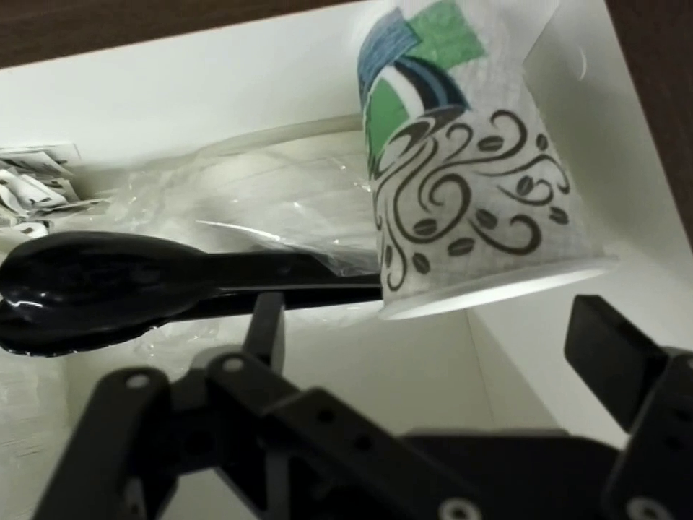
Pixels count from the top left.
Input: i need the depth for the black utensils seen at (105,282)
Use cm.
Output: 20.7 centimetres
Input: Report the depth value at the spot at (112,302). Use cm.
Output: 21.0 centimetres
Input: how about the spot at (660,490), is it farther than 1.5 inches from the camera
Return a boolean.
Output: True
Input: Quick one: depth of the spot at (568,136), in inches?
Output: 9.4 inches
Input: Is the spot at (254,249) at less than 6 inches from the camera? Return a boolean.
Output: False
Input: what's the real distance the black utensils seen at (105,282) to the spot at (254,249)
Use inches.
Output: 2.6 inches
